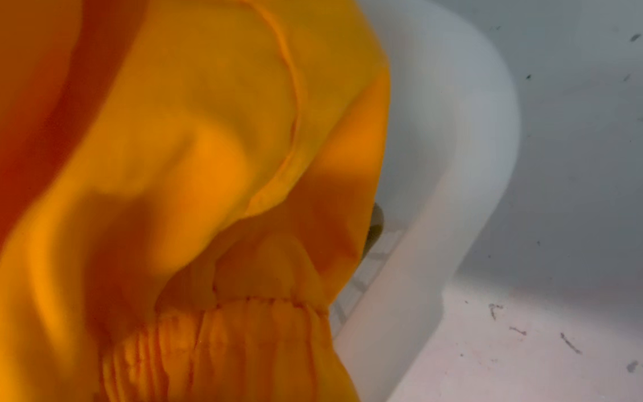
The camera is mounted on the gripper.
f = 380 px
Quick one: the surface at (224, 120) or the surface at (384, 258), which is farther out from the camera? Answer in a sentence. -> Comparing the surface at (224, 120) and the surface at (384, 258), the more distant object is the surface at (384, 258).
Is it the surface at (93, 397) or the surface at (622, 161) that's farther from the camera? Answer in a sentence. -> Seen from the camera, of the surface at (93, 397) and the surface at (622, 161) the further one is the surface at (622, 161).
I want to know how far the surface at (600, 377) is from the camera. Round it. Answer in a sentence. -> The surface at (600, 377) appears at a camera distance of 7 in.
Looking at this photo, what's the depth of the surface at (496, 278)? Round it. Answer in a sentence. -> Relative to the camera, the surface at (496, 278) sits at a depth of 8 in.
Is the surface at (531, 155) in excess of 4 in from the lens? Reply YES or NO. -> YES
